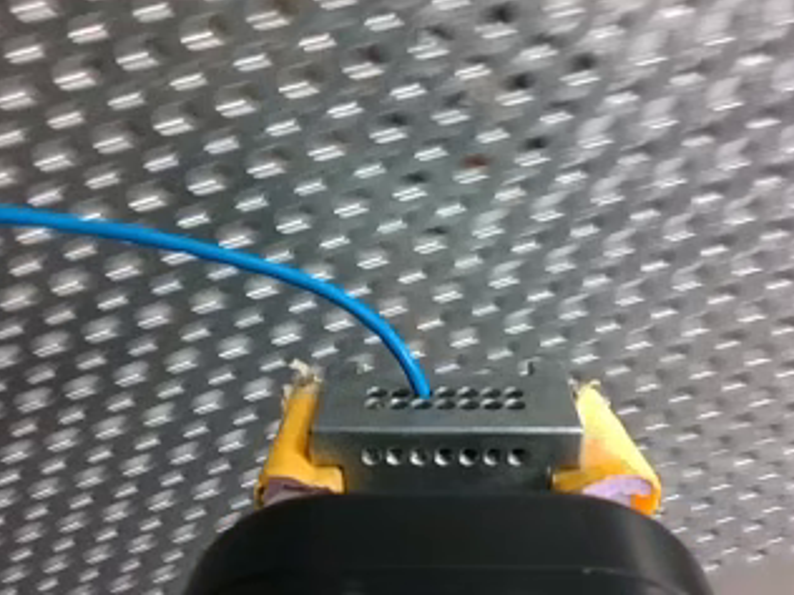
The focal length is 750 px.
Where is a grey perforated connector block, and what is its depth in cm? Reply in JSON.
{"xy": [478, 438], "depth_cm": 11.2}
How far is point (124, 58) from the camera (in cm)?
21.6
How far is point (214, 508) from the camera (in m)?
0.309
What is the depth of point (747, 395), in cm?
28.9
